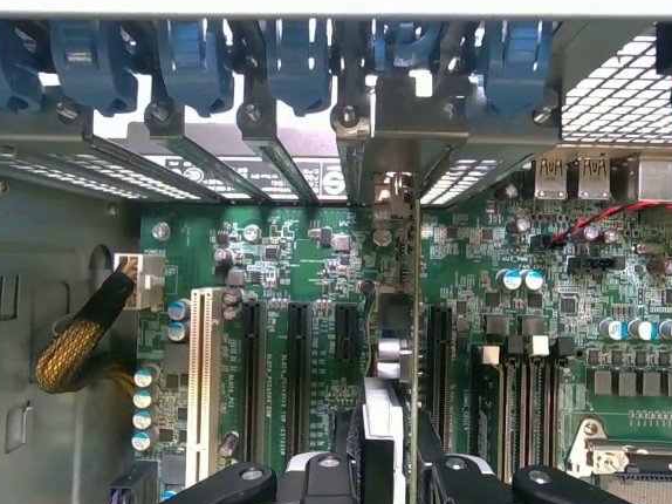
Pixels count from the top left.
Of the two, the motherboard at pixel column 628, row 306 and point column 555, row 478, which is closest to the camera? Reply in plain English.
Of the two, the motherboard at pixel column 628, row 306 and point column 555, row 478, the one nearest the camera is point column 555, row 478.
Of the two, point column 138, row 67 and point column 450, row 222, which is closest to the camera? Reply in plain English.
Of the two, point column 138, row 67 and point column 450, row 222, the one nearest the camera is point column 138, row 67.
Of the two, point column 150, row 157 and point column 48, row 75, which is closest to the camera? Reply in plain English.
Of the two, point column 150, row 157 and point column 48, row 75, the one nearest the camera is point column 48, row 75.
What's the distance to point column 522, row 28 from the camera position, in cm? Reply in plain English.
Seen from the camera, point column 522, row 28 lies at a depth of 8.0 cm.
